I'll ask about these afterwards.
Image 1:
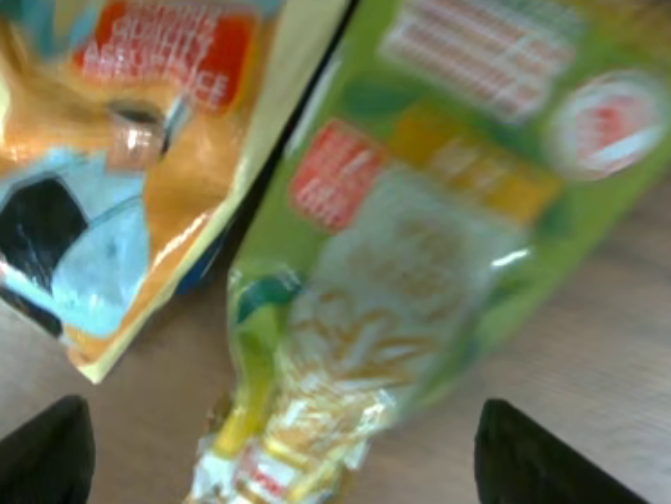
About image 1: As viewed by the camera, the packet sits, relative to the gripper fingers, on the left.
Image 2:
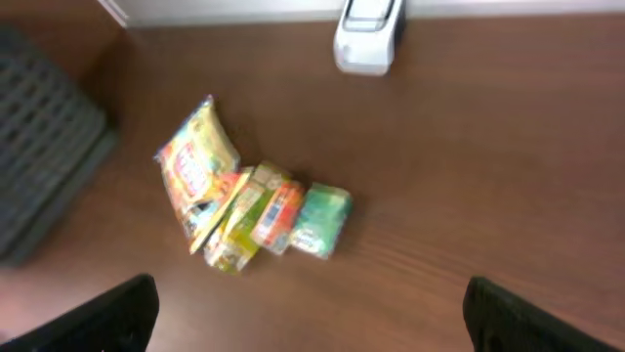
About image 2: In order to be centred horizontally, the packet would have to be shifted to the right.
